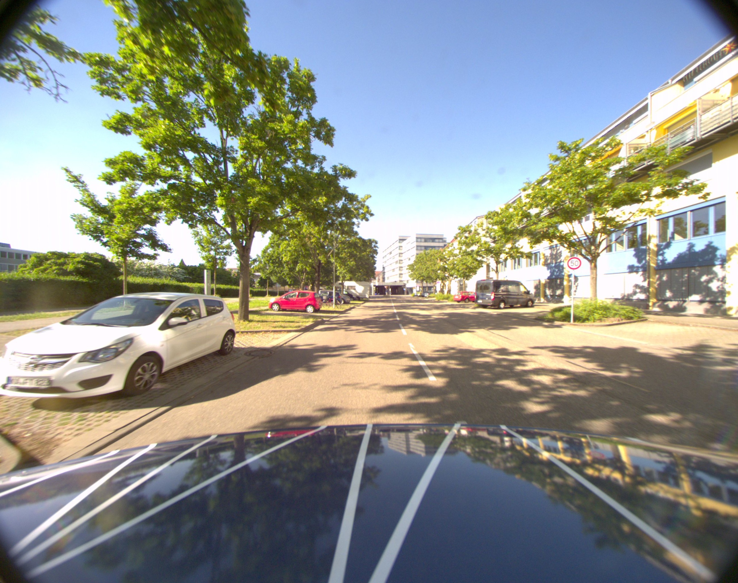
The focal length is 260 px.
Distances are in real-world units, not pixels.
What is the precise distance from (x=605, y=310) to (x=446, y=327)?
7872 millimetres

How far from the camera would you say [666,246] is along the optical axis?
16.2 meters

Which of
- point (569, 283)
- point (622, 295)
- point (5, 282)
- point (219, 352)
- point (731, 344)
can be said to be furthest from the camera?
point (569, 283)

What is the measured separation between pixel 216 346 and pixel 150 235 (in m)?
11.4

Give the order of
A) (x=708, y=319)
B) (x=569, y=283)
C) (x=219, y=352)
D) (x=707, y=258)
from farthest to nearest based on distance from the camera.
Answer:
(x=569, y=283), (x=707, y=258), (x=708, y=319), (x=219, y=352)

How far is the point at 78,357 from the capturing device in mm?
3359

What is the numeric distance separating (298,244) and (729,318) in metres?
24.1

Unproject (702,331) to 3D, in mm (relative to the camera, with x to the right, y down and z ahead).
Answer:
(12593, 1418, 9823)

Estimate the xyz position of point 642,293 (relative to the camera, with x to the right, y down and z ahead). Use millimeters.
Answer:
(18574, -100, 17715)

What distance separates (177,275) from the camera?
2124 inches

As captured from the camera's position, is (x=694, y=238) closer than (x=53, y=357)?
No

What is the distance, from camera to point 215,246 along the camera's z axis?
74.2ft

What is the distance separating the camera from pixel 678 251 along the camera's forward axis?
1548 cm

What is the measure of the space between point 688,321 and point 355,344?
15.6 m

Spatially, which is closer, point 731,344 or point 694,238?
point 731,344

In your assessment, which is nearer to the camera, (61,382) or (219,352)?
(61,382)

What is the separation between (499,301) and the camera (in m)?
20.7

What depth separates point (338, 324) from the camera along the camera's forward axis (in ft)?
42.4

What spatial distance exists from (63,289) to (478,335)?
20.6 metres

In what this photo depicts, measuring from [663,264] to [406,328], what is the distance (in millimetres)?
18091

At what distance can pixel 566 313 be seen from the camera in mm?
12784

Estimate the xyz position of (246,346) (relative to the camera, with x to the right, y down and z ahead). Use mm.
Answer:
(-3728, 1556, 7779)

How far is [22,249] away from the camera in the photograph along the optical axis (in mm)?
70264
